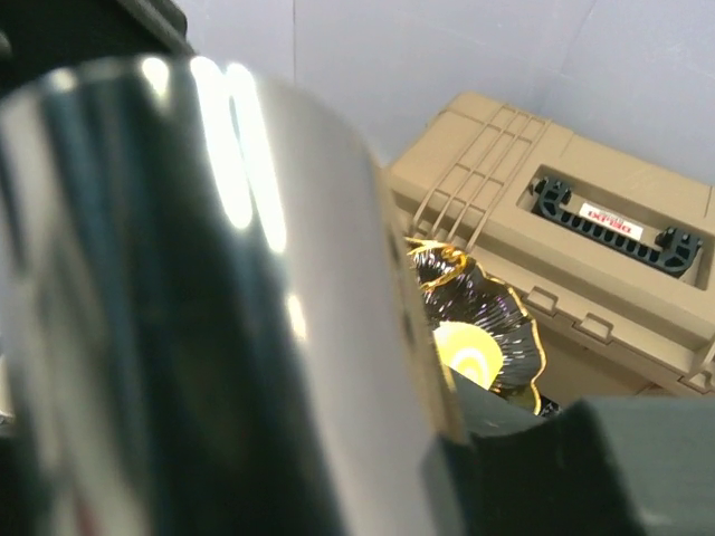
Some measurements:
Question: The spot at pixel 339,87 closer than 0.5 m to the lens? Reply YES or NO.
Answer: NO

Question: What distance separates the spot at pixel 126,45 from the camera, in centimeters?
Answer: 11.7 cm

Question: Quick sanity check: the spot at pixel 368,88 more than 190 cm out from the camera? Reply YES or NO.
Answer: NO

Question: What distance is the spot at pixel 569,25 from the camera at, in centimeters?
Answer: 55.6 cm

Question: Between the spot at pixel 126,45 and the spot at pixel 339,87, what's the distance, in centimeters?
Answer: 71.9 cm

